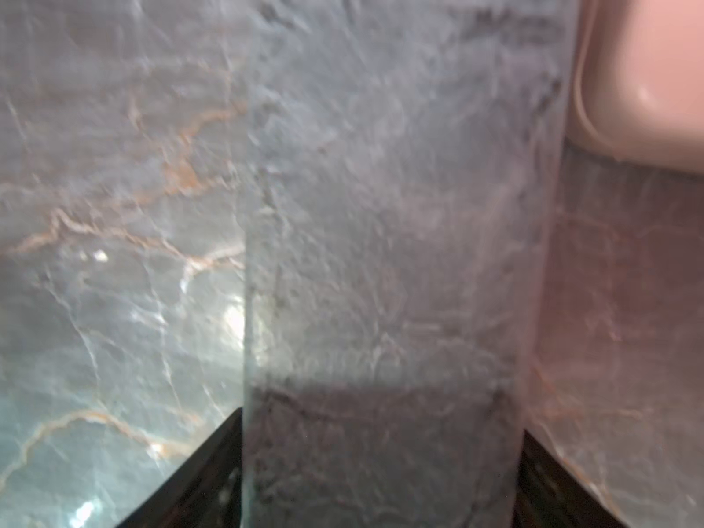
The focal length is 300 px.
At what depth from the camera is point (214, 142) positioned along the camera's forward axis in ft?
0.320

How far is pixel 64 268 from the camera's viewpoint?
0.355 feet

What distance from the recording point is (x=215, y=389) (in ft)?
0.355

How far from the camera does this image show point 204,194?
0.100 metres

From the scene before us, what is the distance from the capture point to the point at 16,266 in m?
0.110

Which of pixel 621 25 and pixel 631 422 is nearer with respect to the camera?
pixel 621 25

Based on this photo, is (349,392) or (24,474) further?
(24,474)

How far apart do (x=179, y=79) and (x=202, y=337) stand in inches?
3.11

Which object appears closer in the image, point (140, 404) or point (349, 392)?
point (349, 392)

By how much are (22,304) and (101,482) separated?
0.221 ft

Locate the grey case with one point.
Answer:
(380, 275)

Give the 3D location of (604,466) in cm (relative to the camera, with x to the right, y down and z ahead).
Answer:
(8.7, 6.4, 9.7)

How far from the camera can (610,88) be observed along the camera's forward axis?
6.2 centimetres

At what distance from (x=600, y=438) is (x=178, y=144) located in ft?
0.550

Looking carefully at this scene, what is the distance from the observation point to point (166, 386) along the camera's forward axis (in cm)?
11.0

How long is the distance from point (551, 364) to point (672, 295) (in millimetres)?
42

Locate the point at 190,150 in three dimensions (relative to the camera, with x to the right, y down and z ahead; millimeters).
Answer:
(-52, -34, 99)

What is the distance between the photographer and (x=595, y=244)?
0.089 m
